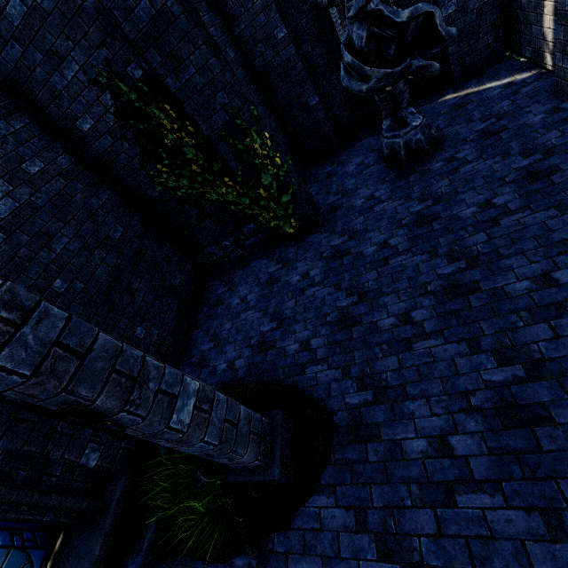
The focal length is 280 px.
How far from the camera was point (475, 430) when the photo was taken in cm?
268

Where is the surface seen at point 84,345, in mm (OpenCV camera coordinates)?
(-1326, 411, 1891)

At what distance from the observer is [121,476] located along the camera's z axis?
4000 millimetres

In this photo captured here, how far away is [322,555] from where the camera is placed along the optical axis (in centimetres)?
274

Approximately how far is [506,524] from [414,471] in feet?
2.32

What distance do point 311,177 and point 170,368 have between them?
6.73 meters

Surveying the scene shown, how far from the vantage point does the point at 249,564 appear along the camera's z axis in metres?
3.03

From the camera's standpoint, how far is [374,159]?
258 inches

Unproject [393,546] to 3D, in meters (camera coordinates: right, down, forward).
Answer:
(0.97, 2.32, 2.51)

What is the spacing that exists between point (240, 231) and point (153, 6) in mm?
3864

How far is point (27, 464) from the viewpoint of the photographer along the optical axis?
3.48 m

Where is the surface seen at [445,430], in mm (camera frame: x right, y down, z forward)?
(1590, 1450, 2803)

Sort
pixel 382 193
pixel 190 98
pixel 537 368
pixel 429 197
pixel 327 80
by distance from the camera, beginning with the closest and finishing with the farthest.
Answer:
pixel 537 368 → pixel 190 98 → pixel 429 197 → pixel 382 193 → pixel 327 80

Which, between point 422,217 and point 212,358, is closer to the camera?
point 422,217

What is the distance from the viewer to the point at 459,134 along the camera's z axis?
17.8ft

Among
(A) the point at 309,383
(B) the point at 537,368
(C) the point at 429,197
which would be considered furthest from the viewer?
(C) the point at 429,197

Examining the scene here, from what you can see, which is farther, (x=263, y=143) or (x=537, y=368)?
(x=263, y=143)

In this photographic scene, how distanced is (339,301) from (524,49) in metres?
6.36

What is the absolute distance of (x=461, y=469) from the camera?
8.43 ft

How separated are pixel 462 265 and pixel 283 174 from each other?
3.34 meters

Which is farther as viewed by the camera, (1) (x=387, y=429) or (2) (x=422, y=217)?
(2) (x=422, y=217)

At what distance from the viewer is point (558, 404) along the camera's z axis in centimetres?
248

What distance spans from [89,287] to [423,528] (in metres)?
5.49
